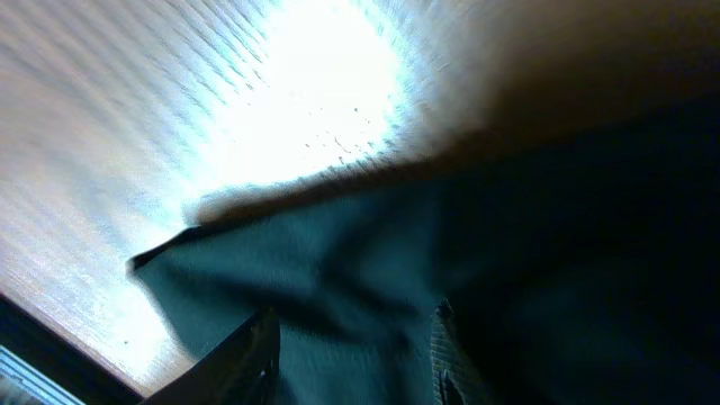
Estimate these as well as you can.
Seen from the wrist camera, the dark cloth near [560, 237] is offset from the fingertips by 0.047m right.
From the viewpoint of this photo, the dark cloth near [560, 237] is 0.084m away.
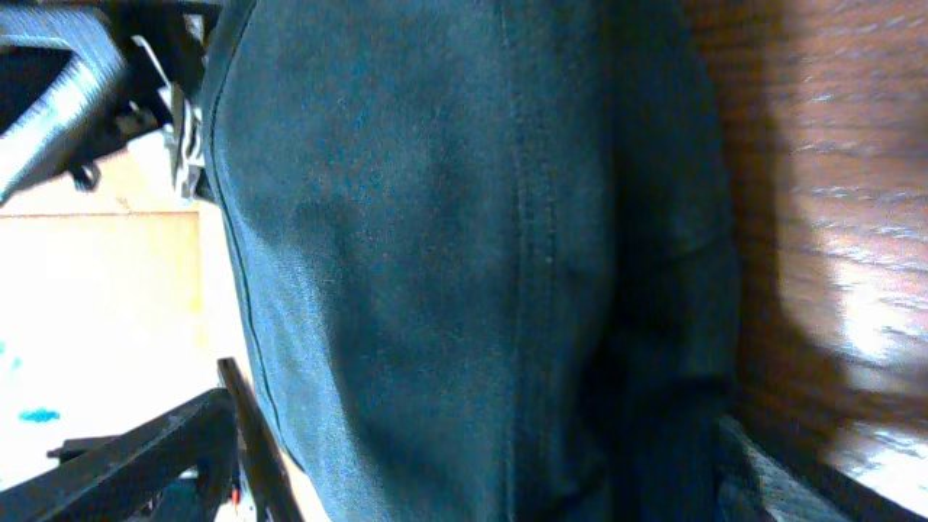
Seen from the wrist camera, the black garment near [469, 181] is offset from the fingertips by 0.002m right.
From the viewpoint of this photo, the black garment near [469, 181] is 0.082m away.
